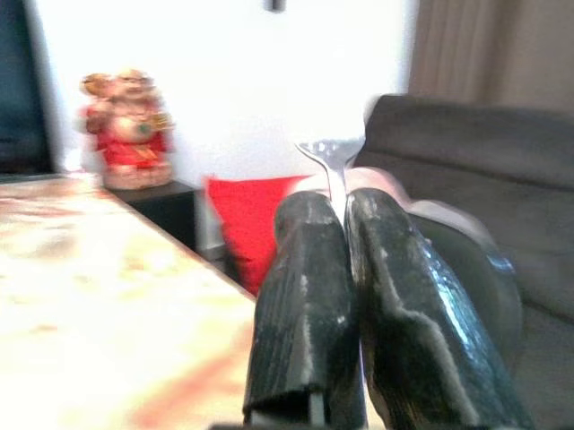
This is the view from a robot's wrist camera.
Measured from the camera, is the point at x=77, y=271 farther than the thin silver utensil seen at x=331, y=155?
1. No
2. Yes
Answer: 2
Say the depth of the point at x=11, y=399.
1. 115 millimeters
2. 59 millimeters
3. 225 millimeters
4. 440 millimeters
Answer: 3
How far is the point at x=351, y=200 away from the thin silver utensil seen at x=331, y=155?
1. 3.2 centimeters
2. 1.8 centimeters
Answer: 1
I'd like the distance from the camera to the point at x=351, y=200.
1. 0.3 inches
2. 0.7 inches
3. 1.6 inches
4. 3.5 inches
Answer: 4
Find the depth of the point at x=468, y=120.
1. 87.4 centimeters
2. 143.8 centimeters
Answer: 1
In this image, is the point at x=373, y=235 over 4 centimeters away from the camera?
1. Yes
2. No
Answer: 1
